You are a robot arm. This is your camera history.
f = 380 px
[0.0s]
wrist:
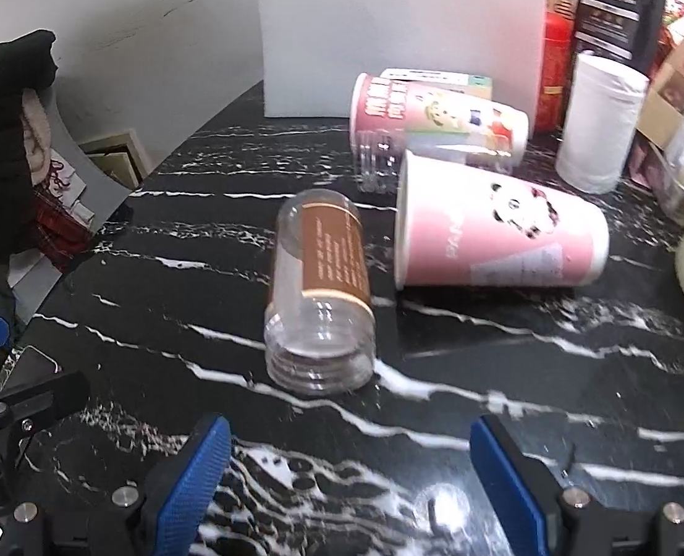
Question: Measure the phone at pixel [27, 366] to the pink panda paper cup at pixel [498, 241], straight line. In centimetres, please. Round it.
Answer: 39

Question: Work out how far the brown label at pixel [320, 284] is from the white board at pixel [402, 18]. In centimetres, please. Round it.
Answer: 35

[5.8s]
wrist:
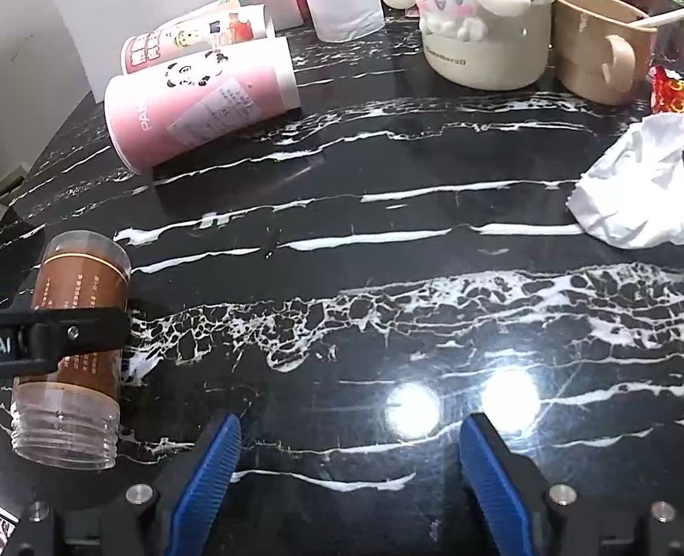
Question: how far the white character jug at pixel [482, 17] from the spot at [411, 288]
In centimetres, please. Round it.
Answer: 17

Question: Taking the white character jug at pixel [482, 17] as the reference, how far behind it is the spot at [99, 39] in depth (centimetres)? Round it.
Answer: 22

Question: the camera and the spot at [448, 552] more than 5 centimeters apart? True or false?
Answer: True.

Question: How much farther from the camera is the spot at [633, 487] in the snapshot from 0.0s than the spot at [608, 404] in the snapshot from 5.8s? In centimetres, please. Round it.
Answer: 2

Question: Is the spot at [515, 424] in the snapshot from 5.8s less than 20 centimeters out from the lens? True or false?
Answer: True.

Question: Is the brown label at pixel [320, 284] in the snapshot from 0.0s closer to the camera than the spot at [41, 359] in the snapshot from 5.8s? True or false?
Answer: False.

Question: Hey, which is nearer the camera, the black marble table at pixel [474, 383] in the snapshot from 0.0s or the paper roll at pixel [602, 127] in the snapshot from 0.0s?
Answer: black marble table

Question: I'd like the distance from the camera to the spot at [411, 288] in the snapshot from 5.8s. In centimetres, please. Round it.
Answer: 18

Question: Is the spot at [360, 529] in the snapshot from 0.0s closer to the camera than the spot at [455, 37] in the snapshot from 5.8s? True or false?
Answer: True.

